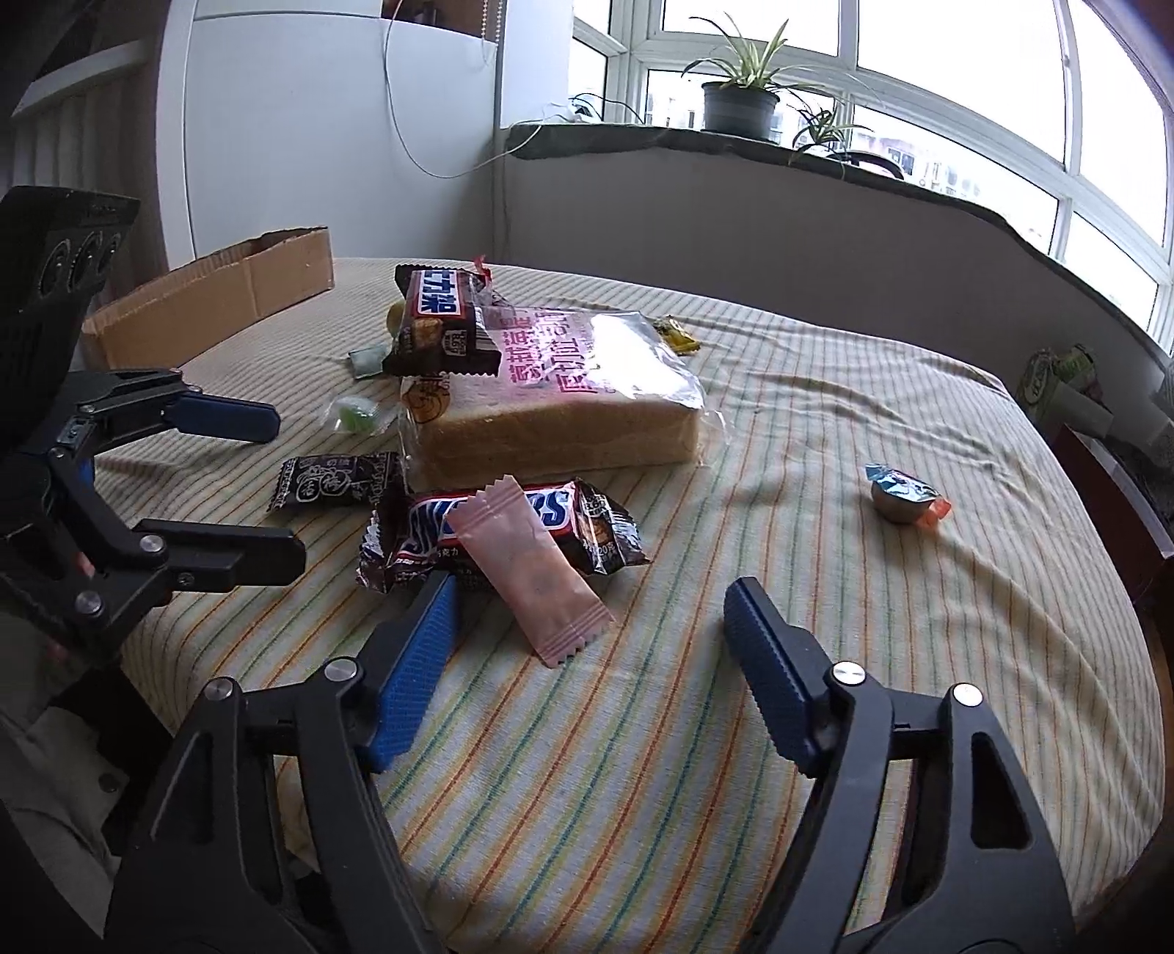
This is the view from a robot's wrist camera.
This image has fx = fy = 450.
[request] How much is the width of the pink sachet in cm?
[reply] 1.9 cm.
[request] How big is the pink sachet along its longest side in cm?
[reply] 4.8 cm.
